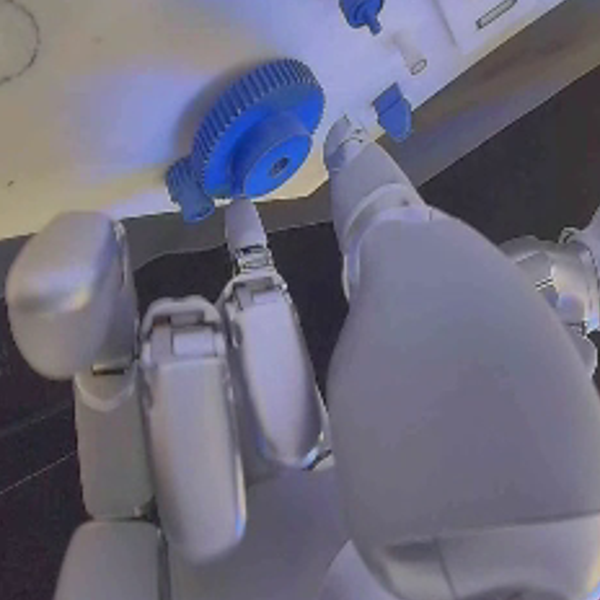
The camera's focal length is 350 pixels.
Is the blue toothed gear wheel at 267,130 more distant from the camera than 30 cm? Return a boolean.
false
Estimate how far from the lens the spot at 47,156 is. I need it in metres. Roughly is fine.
0.10 m
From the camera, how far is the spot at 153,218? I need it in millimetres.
198 mm
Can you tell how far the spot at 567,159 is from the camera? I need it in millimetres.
601 mm
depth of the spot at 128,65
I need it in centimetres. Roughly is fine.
9 cm
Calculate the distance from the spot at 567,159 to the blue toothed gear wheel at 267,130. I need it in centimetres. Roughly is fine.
79 cm
